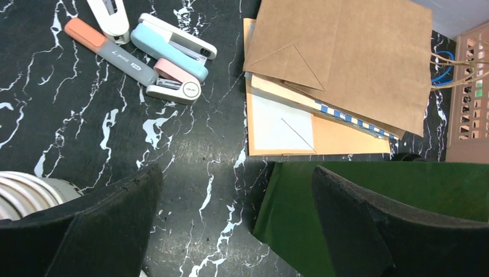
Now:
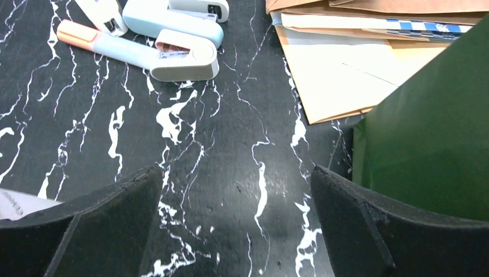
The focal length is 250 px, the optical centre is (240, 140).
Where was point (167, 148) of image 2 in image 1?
[148, 150]
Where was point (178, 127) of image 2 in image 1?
[158, 137]
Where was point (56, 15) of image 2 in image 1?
[61, 2]
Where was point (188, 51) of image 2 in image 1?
[180, 84]
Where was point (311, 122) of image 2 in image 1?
[250, 154]
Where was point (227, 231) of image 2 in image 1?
[180, 215]
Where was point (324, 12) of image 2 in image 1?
[281, 83]
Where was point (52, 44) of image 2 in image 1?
[55, 32]
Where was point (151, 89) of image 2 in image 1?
[142, 101]
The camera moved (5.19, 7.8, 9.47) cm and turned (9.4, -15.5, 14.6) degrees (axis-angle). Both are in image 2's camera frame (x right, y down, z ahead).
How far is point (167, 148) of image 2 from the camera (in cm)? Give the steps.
In image 1: (148, 150)
Lens distortion: small
Without the rotation = (148, 150) rotated by (-9.4, 15.5, -14.6) degrees = (228, 204)
Parallax in x = 228 − 167 = 61 px
Pixels from centre = 228 − 240 = -12 px
Depth = (focal length × move right − pixels from centre × move ahead) / parallax = (250 × 5.19 − (-12) × 9.47) / 61 = (1297.5 − (-113.64)) / 61 = 1411.14 / 61 = 23.1 cm
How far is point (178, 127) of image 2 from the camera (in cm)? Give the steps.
In image 1: (158, 137)
Lens distortion: small
Without the rotation = (158, 137) rotated by (-9.4, 15.5, -14.6) degrees = (234, 189)
Parallax in y = 189 − 127 = 62 px
Pixels from centre = 189 − 140 = 49 px
Depth = (focal length × move down − pixels from centre × move ahead) / parallax = (250 × 7.8 − 49 × 9.47) / 62 = (1950 − 464.03) / 62 = 1485.97 / 62 = 24.0 cm
